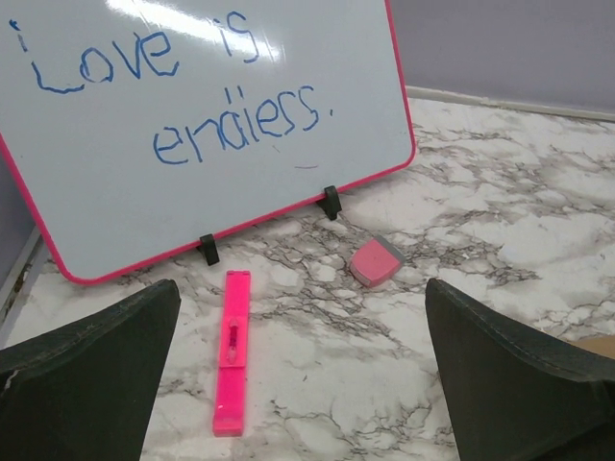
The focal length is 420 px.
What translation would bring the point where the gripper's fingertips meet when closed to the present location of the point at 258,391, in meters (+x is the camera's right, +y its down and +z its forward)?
(-0.042, 0.124, 0.225)

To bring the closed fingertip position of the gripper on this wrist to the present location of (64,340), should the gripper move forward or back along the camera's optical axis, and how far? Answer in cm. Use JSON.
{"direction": "back", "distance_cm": 5.9}

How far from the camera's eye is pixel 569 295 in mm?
467

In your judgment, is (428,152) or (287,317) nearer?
(287,317)

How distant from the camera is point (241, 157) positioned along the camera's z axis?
1.436 ft

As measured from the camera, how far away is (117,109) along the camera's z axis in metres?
0.384

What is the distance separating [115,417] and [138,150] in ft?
1.103

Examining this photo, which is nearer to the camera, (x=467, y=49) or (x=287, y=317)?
(x=287, y=317)

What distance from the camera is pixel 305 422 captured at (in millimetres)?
362

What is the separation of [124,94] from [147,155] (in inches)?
2.23

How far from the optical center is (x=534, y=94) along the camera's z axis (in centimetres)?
70.1

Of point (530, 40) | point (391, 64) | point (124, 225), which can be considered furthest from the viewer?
point (530, 40)

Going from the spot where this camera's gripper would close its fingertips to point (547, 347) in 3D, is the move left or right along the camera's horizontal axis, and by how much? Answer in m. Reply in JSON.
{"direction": "right", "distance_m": 0.052}

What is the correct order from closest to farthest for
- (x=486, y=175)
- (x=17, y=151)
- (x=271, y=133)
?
(x=17, y=151)
(x=271, y=133)
(x=486, y=175)

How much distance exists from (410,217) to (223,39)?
290mm

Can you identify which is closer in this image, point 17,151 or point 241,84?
point 17,151

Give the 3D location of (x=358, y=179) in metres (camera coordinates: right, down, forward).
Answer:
(0.062, -0.062, 0.501)

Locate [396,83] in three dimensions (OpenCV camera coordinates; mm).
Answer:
(107, -178, 499)

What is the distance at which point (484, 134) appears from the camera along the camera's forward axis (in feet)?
2.064

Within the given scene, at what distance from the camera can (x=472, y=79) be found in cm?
68.4

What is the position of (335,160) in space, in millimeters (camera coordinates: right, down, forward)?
(33, -81, 484)

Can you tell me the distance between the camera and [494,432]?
0.297ft

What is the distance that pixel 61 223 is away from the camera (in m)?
0.378

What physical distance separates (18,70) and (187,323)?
259mm

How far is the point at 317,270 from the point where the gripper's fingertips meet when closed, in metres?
0.308

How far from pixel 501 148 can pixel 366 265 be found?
0.327 metres

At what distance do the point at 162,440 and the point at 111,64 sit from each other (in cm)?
32.8
